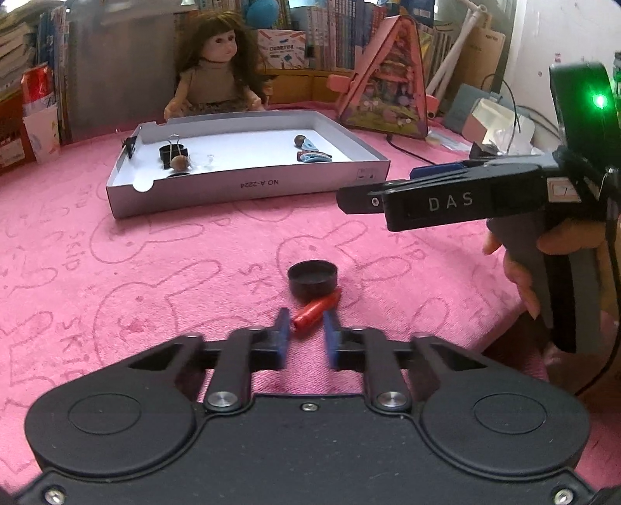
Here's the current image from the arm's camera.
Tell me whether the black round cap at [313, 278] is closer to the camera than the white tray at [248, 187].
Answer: yes
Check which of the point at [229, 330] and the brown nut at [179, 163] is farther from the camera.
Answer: brown nut at [179, 163]
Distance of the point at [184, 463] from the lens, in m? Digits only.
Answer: 0.038
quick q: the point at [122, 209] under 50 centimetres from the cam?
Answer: yes
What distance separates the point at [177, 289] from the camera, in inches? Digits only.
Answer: 7.2
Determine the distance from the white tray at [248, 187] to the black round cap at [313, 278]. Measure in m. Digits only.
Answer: 0.126
